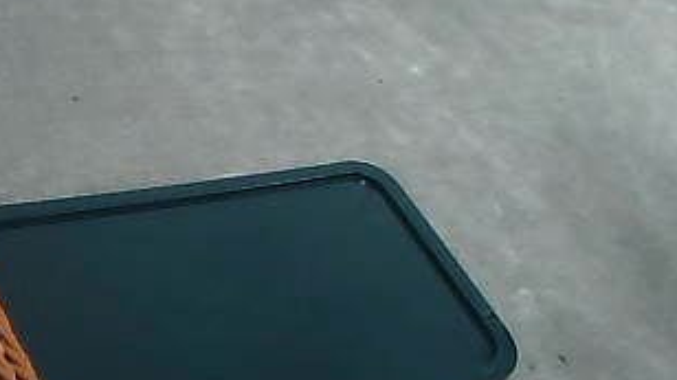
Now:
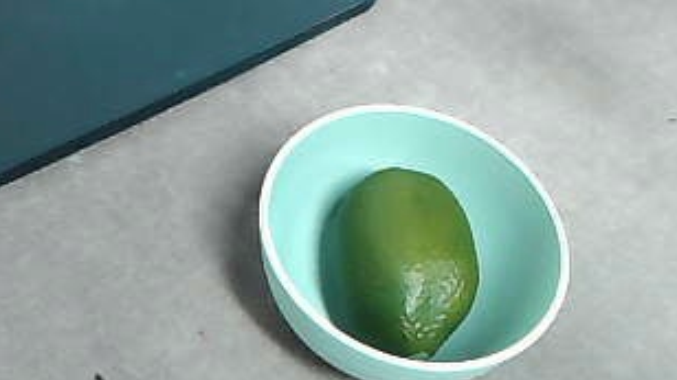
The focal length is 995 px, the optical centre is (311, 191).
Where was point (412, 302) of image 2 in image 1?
out of view
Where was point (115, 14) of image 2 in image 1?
[262, 342]
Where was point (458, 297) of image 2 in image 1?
out of view
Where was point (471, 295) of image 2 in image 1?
out of view
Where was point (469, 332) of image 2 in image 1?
out of view
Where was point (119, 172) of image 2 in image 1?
out of view
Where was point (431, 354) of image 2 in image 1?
out of view
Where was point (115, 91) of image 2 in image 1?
out of view
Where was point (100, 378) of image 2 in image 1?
out of view
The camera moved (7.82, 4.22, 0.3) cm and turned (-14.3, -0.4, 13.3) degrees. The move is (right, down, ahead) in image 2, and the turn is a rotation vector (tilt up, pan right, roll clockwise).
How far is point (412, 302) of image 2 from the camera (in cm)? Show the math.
In image 1: out of view, so can't triangulate
Estimated depth ≈ 37.5 cm
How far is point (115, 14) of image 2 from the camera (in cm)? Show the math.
In image 1: (262, 342)
Lens distortion: small
Corrected for the turn = (262, 342) rotated by (14.3, 0.4, -13.3) degrees = (276, 101)
Parallax in x = 276 − 115 = 161 px
Pixels from centre = 276 − 311 = -35 px
Depth = (focal length × move right − pixels from centre × move ahead) ÷ parallax = (995 × 7.82 − (-35) × 0.3) ÷ 161 = (7780.9 − (-10.5)) ÷ 161 = 7791.4 ÷ 161 = 48.4 cm
